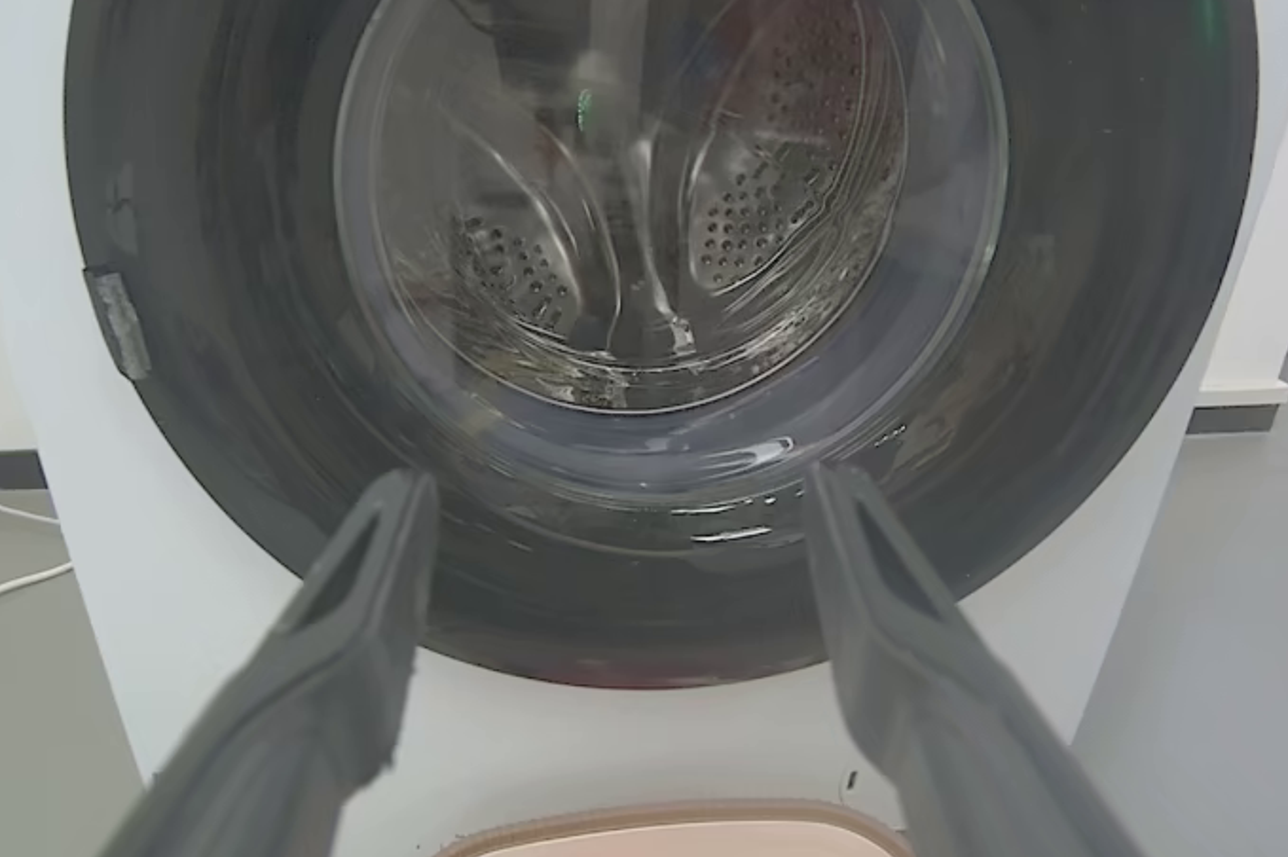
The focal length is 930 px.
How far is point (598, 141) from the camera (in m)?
0.449
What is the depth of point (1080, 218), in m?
0.415
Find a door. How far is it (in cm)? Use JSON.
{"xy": [215, 152], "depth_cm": 37.0}
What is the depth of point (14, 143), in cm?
37.5
